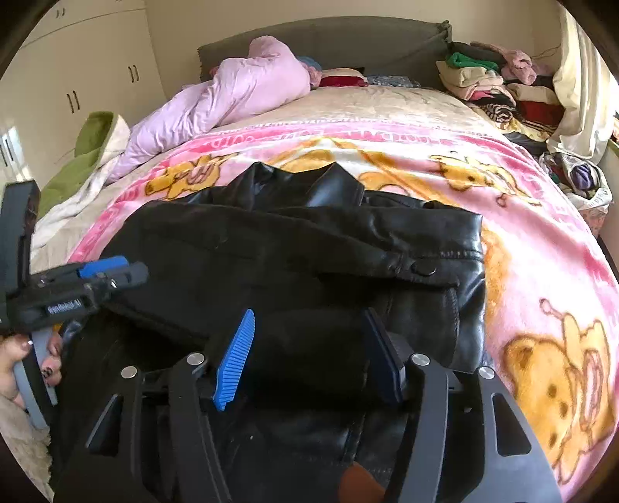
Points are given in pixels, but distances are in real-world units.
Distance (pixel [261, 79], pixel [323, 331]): 0.963 meters
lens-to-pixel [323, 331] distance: 0.137 meters
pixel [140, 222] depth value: 0.256 meters
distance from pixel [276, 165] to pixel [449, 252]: 0.327 meters
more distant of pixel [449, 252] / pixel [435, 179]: pixel [435, 179]
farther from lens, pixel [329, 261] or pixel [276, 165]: pixel [276, 165]
